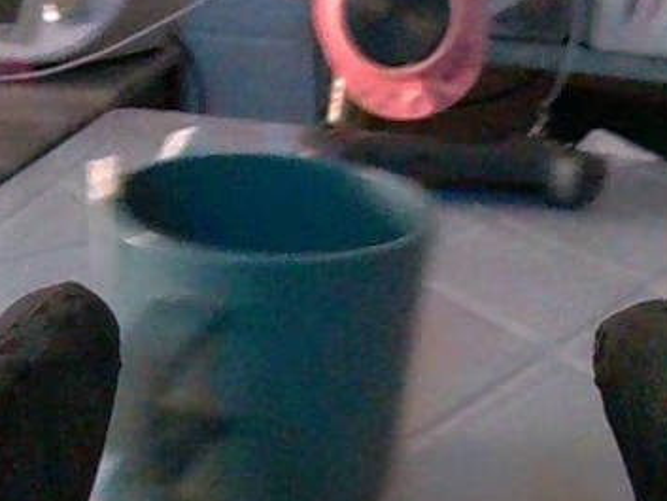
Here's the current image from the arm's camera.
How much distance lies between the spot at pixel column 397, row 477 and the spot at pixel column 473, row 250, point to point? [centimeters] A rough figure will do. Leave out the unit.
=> 20
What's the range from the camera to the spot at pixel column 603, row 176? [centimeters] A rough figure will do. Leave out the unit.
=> 49
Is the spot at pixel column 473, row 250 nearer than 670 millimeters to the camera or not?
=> yes
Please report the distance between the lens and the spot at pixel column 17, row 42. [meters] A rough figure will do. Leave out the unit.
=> 0.67
